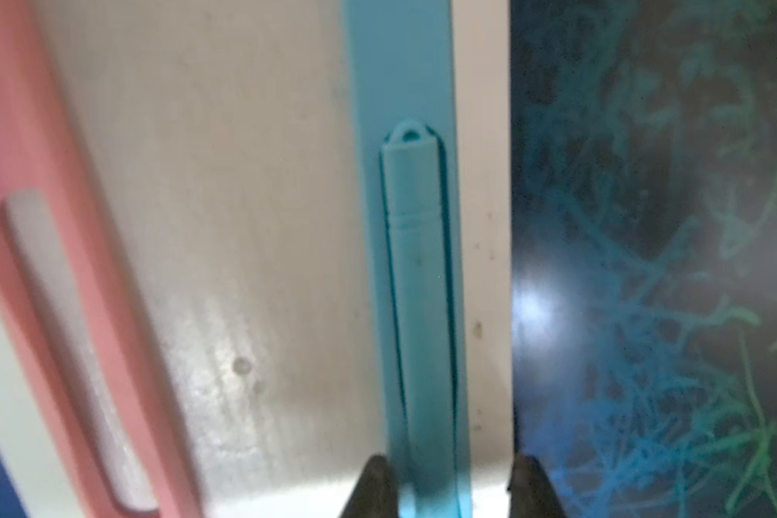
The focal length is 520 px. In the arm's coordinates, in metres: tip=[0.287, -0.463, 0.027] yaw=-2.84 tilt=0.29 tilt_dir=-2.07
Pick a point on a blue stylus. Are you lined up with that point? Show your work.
Blue stylus: pixel (417, 291)
Spot straight below the gripper: (455, 483)
Gap right in the picture ≈ -0.007 m
Gap up in the picture ≈ 0.038 m
Picture right, in the arm's axes = (cos(yaw), sin(yaw)) = (cos(-2.84), sin(-2.84)) = (-0.955, -0.297)
Picture up, in the arm's axes = (-sin(yaw), cos(yaw)) = (0.297, -0.955)
Move = gap right × picture right + gap up × picture up = -0.007 × (-0.955, -0.297) + 0.038 × (0.297, -0.955) = (0.018, -0.034) m
Target = tip + move = (0.287, -0.463) + (0.018, -0.034) = (0.305, -0.497) m
Length of the move = √(0.018² + (-0.034)²) = 0.038 m
Lined up (within 0.02 m)? 0.038 ≥ 0.02, so no
